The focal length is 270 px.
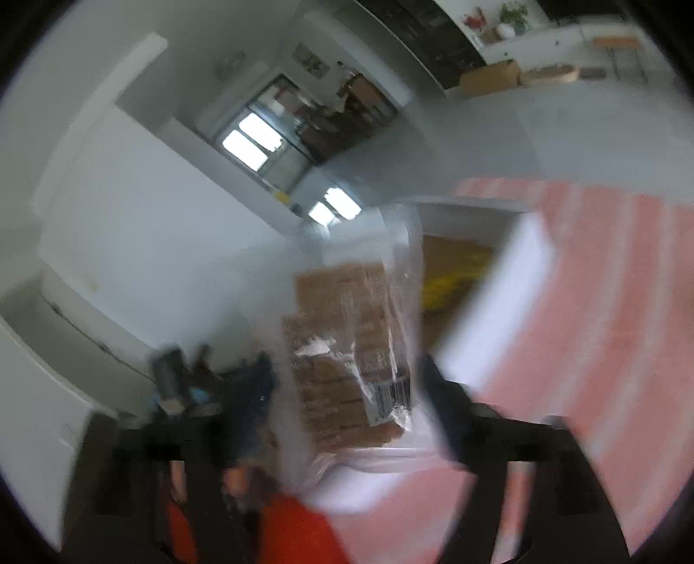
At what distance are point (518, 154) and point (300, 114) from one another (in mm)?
3803

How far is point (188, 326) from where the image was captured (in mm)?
1895

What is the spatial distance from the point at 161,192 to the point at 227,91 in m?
2.772

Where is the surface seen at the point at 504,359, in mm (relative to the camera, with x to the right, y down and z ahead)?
(215, 95, 308)

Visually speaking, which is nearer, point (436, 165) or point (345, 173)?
point (436, 165)

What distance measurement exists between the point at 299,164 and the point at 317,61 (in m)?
1.827

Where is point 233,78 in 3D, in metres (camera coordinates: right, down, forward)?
(-1.713, -3.214, 2.912)

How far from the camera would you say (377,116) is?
3.403 meters

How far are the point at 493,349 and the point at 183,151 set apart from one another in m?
3.474

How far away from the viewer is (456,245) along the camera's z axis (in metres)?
0.473

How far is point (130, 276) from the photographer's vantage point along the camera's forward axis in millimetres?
1560

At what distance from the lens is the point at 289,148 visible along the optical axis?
158.11 inches

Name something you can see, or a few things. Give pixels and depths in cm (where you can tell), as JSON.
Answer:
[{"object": "orange sleeve", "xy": [295, 534]}, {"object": "cloth", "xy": [607, 304]}, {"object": "box wall", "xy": [499, 300], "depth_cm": 27.7}]

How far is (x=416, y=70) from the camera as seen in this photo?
2930 millimetres

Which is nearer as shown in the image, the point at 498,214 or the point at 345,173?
the point at 498,214

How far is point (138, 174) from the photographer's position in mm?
1419

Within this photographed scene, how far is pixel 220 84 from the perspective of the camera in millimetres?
2787

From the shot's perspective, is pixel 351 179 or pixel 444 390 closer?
pixel 444 390
